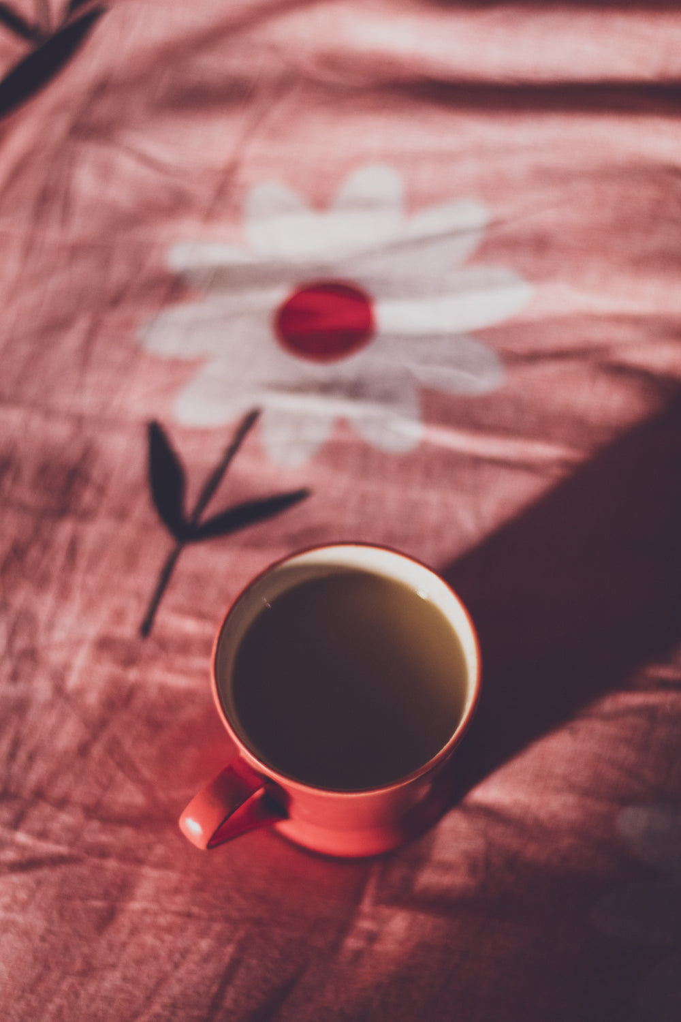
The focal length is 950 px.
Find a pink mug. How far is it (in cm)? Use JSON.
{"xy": [336, 702], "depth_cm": 31.9}
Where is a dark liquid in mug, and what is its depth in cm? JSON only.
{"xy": [348, 683], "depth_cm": 32.3}
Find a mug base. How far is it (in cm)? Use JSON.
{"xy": [374, 834], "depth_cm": 31.3}
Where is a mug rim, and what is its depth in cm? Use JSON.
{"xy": [341, 791], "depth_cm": 27.4}
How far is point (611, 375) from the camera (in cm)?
42.3
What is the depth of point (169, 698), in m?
0.363
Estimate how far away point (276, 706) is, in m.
0.316
